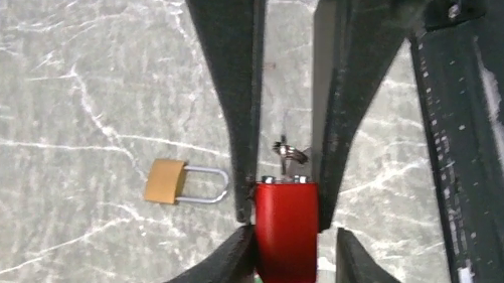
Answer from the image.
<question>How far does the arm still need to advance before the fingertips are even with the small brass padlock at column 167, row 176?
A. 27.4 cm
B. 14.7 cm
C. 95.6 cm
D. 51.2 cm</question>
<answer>A</answer>
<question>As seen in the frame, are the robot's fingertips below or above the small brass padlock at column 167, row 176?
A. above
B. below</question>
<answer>B</answer>
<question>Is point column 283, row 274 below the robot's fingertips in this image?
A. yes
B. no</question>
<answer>A</answer>
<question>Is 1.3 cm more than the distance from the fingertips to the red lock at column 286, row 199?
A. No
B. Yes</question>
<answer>A</answer>
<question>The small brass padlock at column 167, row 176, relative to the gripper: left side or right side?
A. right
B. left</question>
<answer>B</answer>
